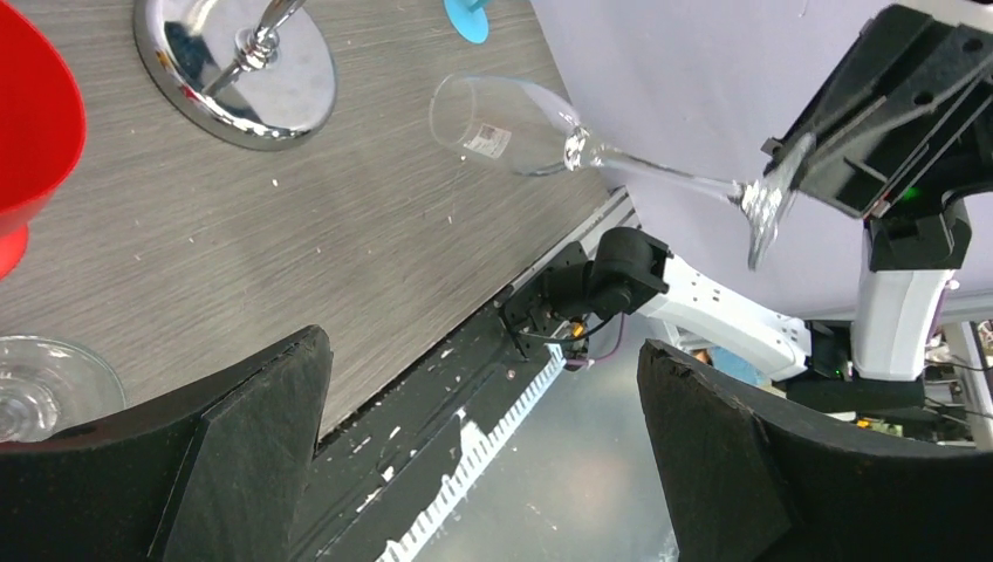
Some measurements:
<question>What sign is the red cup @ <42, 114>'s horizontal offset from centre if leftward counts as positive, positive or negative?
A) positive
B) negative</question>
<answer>A) positive</answer>
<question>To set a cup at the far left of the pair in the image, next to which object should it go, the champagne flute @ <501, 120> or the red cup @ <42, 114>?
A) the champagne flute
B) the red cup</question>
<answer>B) the red cup</answer>
